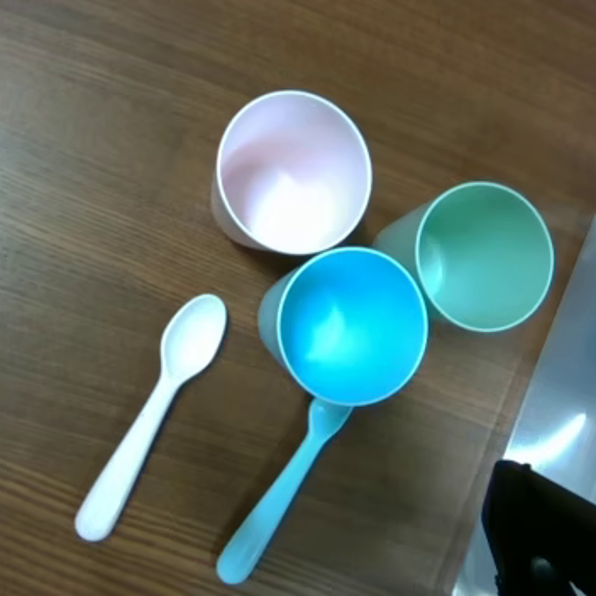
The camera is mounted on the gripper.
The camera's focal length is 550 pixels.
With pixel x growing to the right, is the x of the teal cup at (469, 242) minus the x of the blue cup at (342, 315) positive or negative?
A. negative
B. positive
B
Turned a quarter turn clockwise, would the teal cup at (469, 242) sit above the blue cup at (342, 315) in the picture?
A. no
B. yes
A
